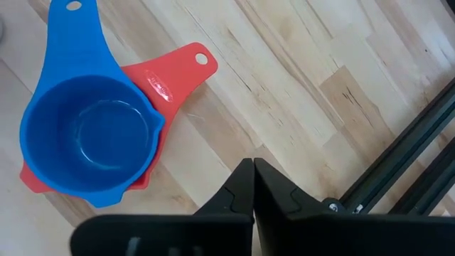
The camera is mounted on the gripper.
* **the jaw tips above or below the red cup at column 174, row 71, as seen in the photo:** Below
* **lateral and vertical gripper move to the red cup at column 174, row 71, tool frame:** Left: 5.1 cm, up: 3.6 cm
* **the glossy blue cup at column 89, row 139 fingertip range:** 14.7 cm
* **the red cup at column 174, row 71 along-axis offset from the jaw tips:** 7.4 cm
